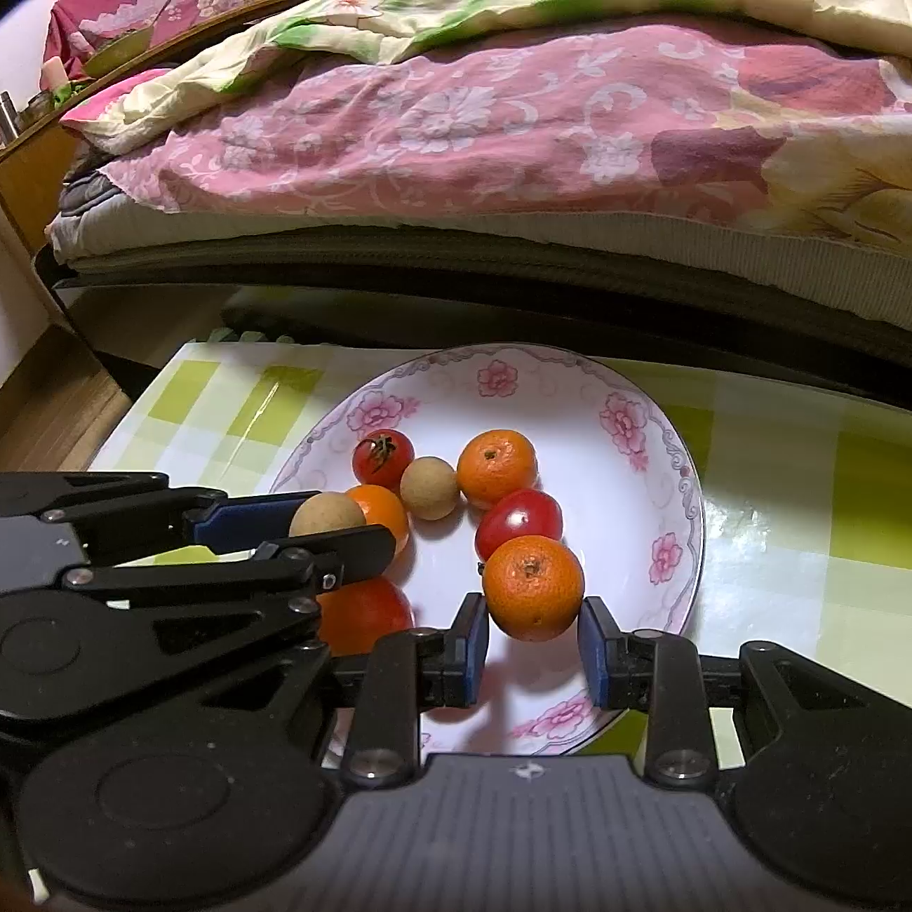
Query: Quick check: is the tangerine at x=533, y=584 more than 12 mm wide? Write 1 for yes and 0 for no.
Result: 1
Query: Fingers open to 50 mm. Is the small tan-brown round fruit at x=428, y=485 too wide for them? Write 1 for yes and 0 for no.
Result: 0
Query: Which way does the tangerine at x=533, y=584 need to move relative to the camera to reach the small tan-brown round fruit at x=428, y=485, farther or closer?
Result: farther
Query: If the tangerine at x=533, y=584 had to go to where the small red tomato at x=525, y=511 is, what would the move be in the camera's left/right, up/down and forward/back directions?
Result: left 2 mm, up 18 mm, forward 50 mm
